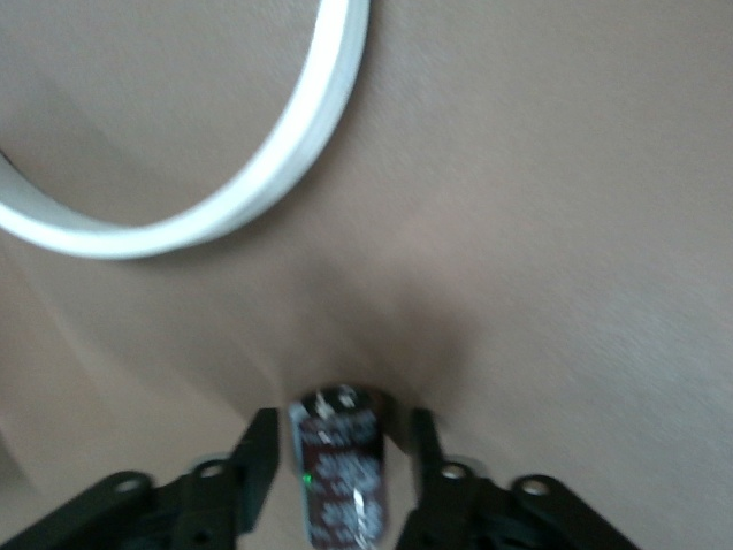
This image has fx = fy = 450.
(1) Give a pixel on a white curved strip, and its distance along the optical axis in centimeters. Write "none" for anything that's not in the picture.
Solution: (x=228, y=196), 13.0 cm
